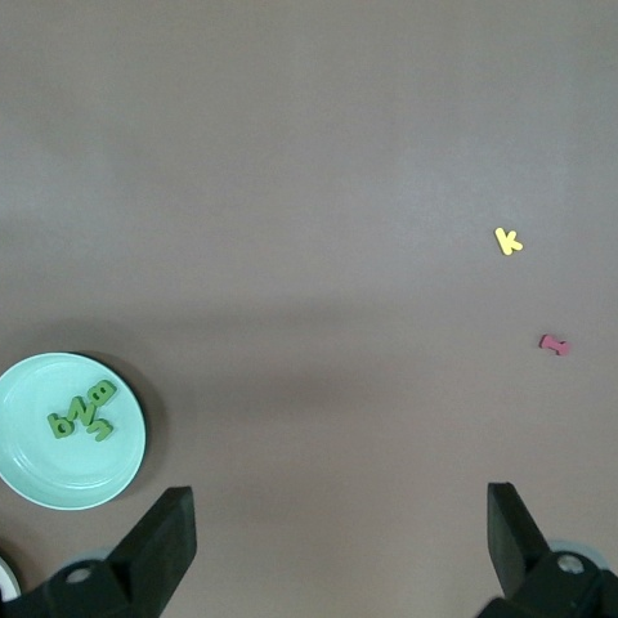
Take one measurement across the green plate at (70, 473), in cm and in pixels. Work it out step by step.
Actual size ≈ 19.5 cm
Edges: (63, 353), (63, 509)
Size in the image = 509 − 353 = 156 px
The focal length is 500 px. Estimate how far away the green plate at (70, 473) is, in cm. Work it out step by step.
Distance = focal length × actual size ÷ size in the image = 500 × 19.5 ÷ 156 = 62.5 cm
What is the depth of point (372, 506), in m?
0.631
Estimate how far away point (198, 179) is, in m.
0.584
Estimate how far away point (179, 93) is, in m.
0.573
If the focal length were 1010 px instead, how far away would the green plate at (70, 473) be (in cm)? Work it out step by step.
Distance = focal length × actual size ÷ size in the image = 1010 × 19.5 ÷ 156 = 126.2 cm
